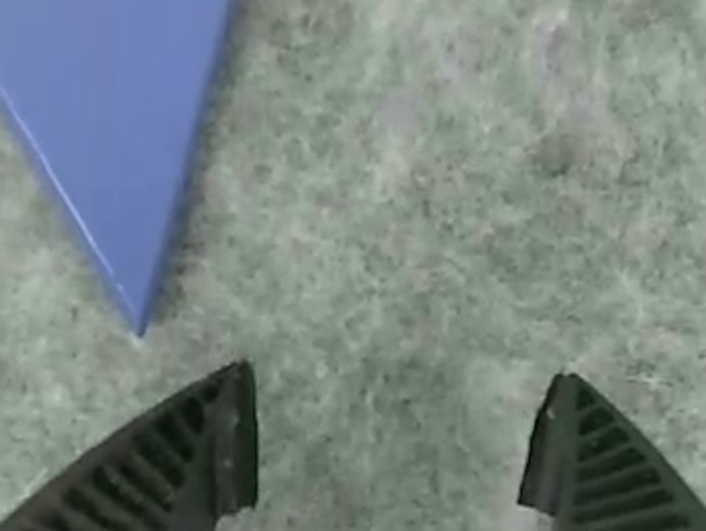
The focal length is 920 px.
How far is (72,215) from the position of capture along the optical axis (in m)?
0.11

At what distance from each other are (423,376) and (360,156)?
3.3cm

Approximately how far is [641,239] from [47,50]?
9.1 cm

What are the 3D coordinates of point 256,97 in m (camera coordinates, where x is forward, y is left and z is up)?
(0.128, 0.014, 0.024)

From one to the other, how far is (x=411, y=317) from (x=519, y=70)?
1.57 inches

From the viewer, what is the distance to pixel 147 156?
0.375ft

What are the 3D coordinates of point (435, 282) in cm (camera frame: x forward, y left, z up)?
(13.7, -1.2, -0.3)

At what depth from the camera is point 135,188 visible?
11.4 cm

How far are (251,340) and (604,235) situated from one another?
0.184 feet

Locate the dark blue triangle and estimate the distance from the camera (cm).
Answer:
(117,66), 11.3 cm

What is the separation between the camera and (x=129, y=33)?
11.3cm

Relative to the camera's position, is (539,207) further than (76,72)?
Yes

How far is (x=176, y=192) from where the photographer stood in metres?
0.12

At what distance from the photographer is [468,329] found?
0.14 meters

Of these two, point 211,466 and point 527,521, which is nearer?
point 211,466

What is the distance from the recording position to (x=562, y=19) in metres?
0.14

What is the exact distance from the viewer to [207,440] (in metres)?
0.11
